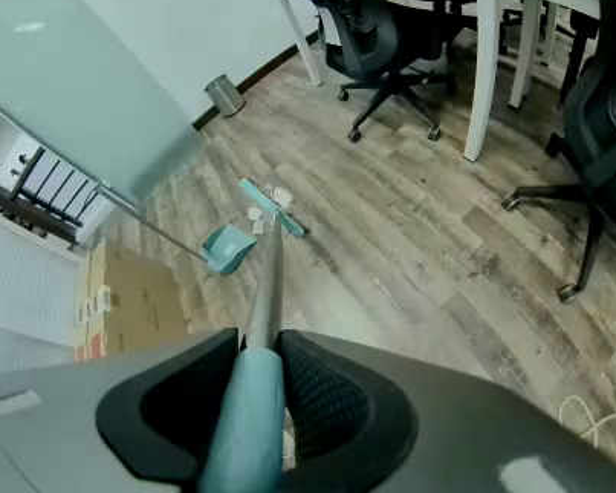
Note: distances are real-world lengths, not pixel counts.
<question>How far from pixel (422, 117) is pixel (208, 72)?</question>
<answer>1.659 meters</answer>
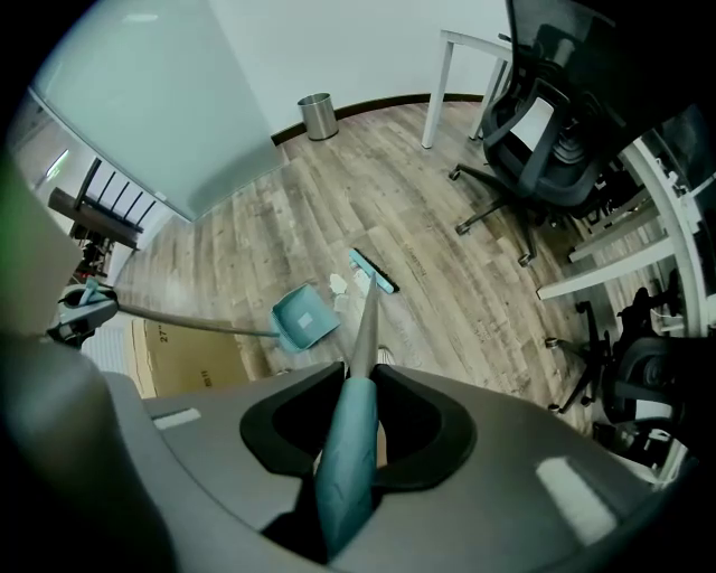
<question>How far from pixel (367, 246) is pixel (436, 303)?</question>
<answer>0.395 meters</answer>
